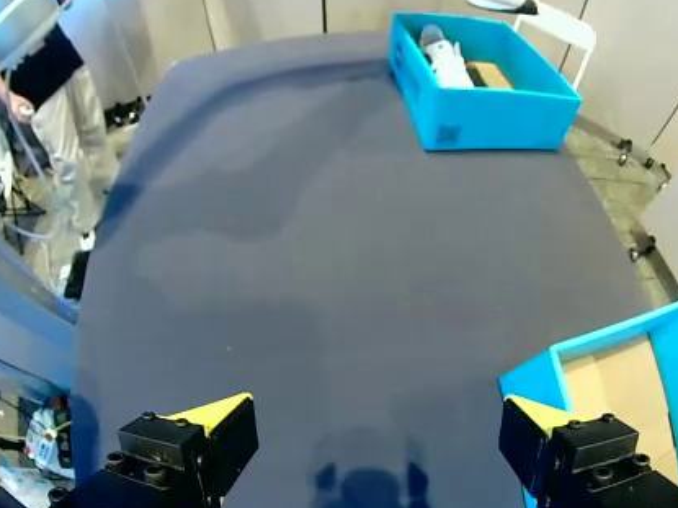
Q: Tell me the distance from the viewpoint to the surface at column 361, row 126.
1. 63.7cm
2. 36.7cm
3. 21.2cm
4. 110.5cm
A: 1. 63.7cm
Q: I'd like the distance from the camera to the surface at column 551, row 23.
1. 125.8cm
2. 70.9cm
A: 1. 125.8cm
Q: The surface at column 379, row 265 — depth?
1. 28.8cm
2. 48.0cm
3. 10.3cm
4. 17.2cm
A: 2. 48.0cm
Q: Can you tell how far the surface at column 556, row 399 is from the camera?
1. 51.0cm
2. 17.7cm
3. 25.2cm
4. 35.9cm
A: 3. 25.2cm
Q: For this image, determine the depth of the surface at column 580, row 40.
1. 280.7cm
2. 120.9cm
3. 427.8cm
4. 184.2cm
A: 2. 120.9cm
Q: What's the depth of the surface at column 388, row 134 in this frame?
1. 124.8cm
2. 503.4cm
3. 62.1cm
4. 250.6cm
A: 3. 62.1cm
